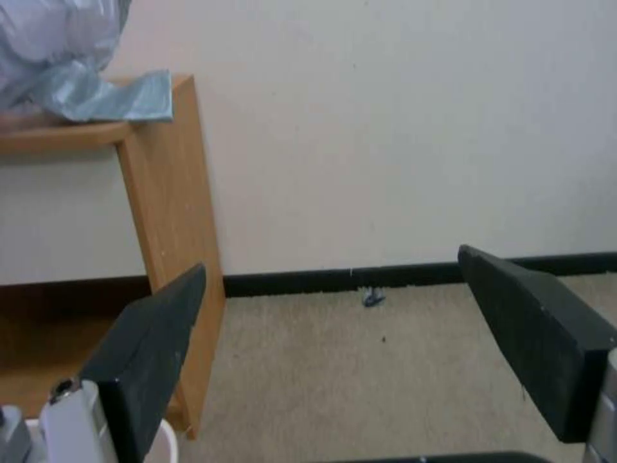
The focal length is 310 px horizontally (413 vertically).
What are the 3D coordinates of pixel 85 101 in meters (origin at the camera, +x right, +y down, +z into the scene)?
(-0.287, -0.125, 0.394)

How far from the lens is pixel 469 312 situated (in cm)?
84.9

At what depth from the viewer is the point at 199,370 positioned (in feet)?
2.06

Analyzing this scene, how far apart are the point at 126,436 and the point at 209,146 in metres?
0.71

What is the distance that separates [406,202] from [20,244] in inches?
30.76

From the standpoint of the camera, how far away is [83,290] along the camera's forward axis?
2.570 ft

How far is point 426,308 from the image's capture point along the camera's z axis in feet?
2.83

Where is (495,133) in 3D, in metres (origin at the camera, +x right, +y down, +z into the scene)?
(0.461, -0.185, 0.772)

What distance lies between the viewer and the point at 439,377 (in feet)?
2.31

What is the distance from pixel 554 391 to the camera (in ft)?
0.26

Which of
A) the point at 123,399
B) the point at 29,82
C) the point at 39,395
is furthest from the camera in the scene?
the point at 39,395

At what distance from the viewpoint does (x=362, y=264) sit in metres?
0.91

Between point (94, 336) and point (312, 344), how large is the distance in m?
0.49

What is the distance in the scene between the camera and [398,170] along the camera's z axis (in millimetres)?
797

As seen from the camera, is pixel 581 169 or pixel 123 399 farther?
pixel 581 169

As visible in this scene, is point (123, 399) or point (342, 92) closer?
point (123, 399)

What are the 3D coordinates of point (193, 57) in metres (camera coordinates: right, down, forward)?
(-0.245, -0.277, 0.655)

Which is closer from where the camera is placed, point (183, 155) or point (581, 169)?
point (183, 155)

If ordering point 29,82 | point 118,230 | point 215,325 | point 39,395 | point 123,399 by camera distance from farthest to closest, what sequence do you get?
point 215,325
point 39,395
point 118,230
point 29,82
point 123,399

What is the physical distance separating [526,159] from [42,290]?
1213 millimetres

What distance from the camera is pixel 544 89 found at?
734 mm

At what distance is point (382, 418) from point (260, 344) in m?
0.31

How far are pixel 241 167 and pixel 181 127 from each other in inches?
7.68
